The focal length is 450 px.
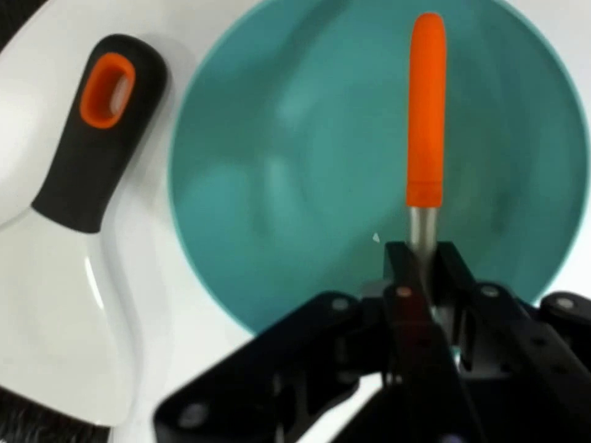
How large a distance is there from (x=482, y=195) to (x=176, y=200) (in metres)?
0.150

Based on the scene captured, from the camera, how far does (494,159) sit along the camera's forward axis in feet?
0.718

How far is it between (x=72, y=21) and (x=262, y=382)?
0.225m

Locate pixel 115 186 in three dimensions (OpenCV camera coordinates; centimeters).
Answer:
(-9.2, -1.8, 24.3)

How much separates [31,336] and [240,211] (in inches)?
6.15

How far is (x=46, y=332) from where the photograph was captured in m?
0.274

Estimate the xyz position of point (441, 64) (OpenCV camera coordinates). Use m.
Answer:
(0.048, -0.052, 0.146)

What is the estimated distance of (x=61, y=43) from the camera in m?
0.244

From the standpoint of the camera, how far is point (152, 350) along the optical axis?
0.295 meters

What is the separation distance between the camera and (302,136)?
0.229 metres

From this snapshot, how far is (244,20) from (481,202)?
14.5 centimetres

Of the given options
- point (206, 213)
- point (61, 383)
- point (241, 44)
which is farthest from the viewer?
point (61, 383)

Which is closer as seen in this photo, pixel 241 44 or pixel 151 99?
pixel 241 44

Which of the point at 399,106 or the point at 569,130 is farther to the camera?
the point at 399,106

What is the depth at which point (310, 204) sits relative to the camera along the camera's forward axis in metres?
0.240

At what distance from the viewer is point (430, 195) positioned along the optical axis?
0.151 meters

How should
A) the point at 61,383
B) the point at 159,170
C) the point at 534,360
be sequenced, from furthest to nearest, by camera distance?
1. the point at 61,383
2. the point at 159,170
3. the point at 534,360

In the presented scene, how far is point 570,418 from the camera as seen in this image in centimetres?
7.0

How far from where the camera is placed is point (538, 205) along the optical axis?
20.1 centimetres

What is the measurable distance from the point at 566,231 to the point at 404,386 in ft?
0.469

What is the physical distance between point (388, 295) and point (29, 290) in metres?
0.223

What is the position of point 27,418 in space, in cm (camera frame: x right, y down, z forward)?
(-16.9, 12.5, 30.3)

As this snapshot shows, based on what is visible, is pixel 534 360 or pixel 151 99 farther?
pixel 151 99
